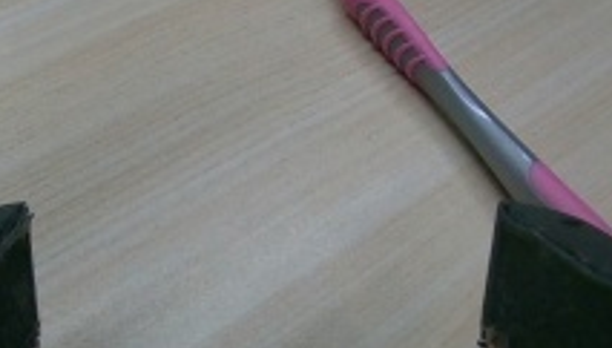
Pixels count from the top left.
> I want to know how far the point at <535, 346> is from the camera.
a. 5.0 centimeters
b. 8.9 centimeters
b
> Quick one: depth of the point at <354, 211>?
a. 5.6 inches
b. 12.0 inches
a
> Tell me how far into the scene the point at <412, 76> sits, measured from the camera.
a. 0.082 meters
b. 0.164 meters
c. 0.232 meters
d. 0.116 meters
b
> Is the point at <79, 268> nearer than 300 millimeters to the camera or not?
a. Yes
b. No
a
